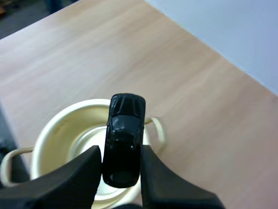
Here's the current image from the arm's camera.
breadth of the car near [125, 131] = 25 mm
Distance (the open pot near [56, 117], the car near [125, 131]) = 189 mm
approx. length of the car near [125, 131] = 65 mm
